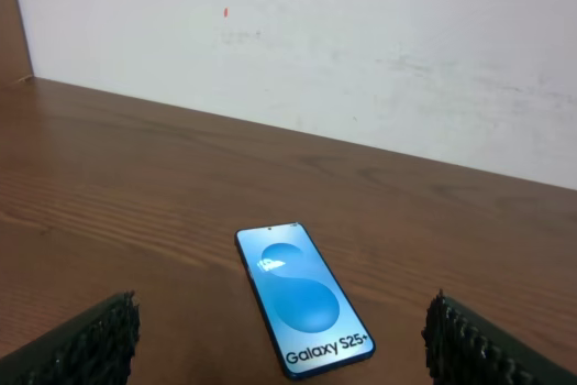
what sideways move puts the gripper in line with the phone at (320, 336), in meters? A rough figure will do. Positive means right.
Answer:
0.03
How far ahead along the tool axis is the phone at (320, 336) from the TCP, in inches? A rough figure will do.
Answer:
5
